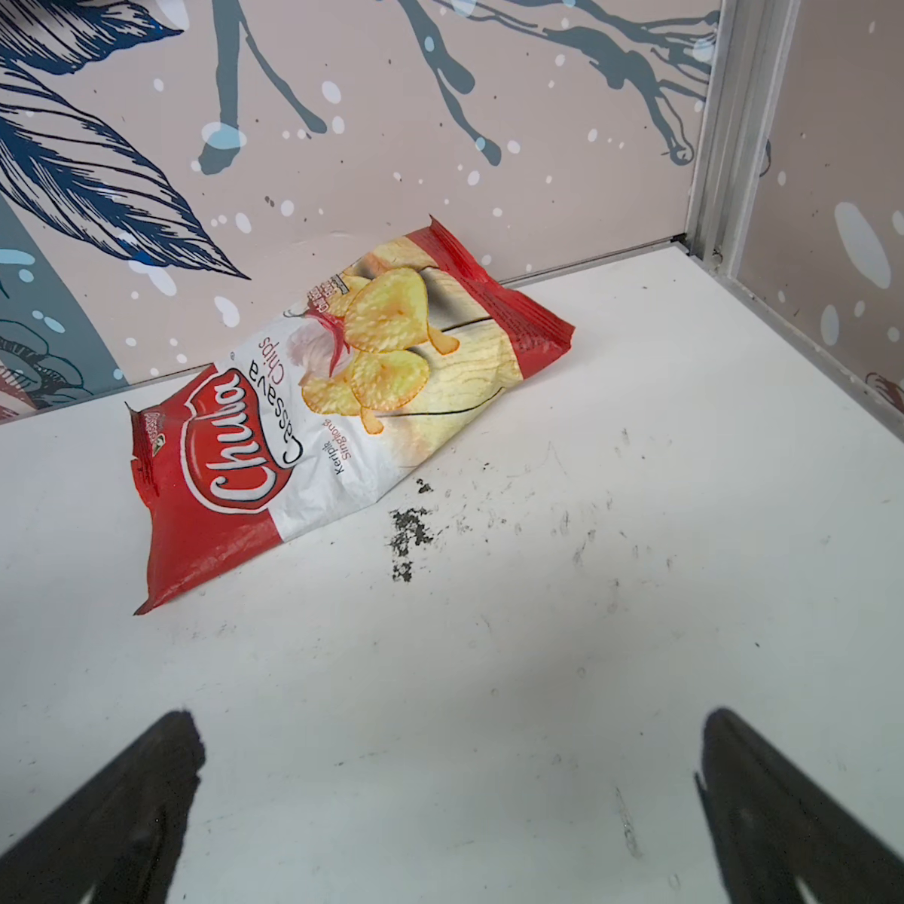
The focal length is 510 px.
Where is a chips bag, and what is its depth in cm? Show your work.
Pixel: (288, 438)
Edge pixels: (152, 526), (502, 286)
Size in pixels = √((502 - 152)² + (526 - 286)²) = 424 px
Actual size ≈ 25.6 cm
Distance = focal length × actual size / size in pixels = 510 × 25.6 / 424 = 30.8 cm
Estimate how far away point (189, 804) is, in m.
0.092
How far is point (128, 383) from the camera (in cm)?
48.1
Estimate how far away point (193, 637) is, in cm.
27.1
